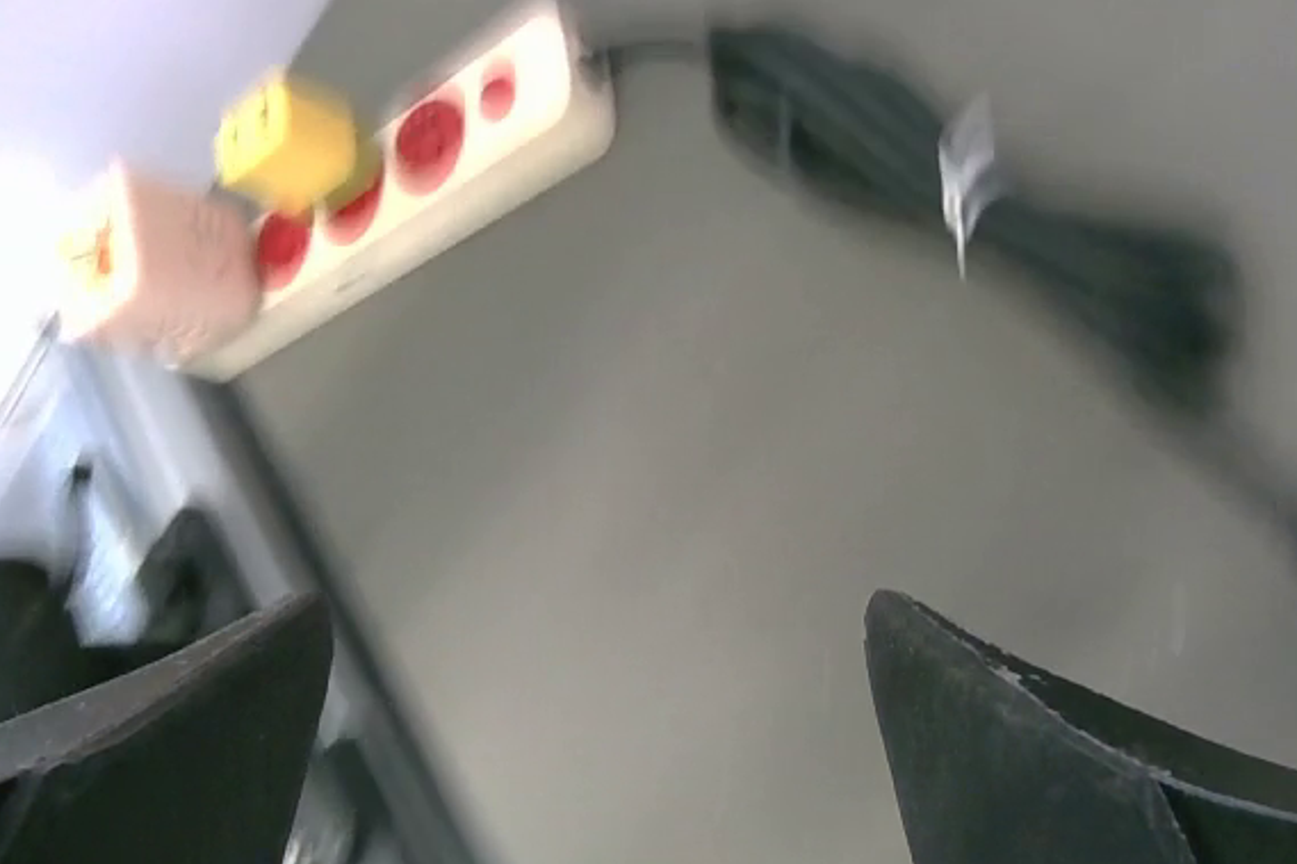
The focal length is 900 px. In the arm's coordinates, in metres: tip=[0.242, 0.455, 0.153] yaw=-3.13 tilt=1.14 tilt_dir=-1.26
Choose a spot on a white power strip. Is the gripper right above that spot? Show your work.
White power strip: at (520, 112)
Going straight down, the gripper lands at: (850, 631)
Error right in the picture ≈ -0.101 m
Error up in the picture ≈ 0.183 m
Picture right, in the arm's axes = (cos(yaw), sin(yaw)) = (cos(-3.13), sin(-3.13)) = (-1.000, -0.012)
Picture up, in the arm's axes = (-sin(yaw), cos(yaw)) = (0.012, -1.000)
Move = error right × picture right + error up × picture up = -0.101 × (-1.000, -0.012) + 0.183 × (0.012, -1.000) = (0.103, -0.182) m
New position = tip + move = (0.242, 0.455) + (0.103, -0.182) = (0.345, 0.273) m
Distance to move = √(0.103² + (-0.182)²) = 0.209 m
Lined up (within 0.02 m)? 0.209 ≥ 0.02, so no
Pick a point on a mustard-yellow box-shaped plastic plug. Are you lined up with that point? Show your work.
Mustard-yellow box-shaped plastic plug: at (288, 135)
Going straight down, the gripper lands at: (850, 631)
Error right in the picture ≈ -0.177 m
Error up in the picture ≈ 0.178 m
Picture right, in the arm's axes = (cos(yaw), sin(yaw)) = (cos(-3.13), sin(-3.13)) = (-1.000, -0.012)
Picture up, in the arm's axes = (-sin(yaw), cos(yaw)) = (0.012, -1.000)
Move = error right × picture right + error up × picture up = -0.177 × (-1.000, -0.012) + 0.178 × (0.012, -1.000) = (0.179, -0.176) m
New position = tip + move = (0.242, 0.455) + (0.179, -0.176) = (0.421, 0.279) m
Distance to move = √(0.179² + (-0.176)²) = 0.251 m
Lined up (within 0.02 m)? 0.251 ≥ 0.02, so no
